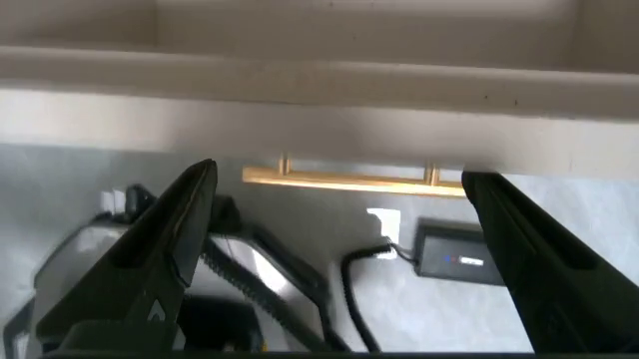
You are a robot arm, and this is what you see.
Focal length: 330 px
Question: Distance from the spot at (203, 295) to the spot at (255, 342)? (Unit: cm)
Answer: 10.3

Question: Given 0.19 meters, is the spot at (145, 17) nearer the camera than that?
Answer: Nope.

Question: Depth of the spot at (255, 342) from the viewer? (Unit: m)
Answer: 0.479

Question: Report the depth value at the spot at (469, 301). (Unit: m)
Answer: 0.676

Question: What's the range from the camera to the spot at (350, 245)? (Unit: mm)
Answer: 669

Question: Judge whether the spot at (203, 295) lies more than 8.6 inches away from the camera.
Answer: Yep.

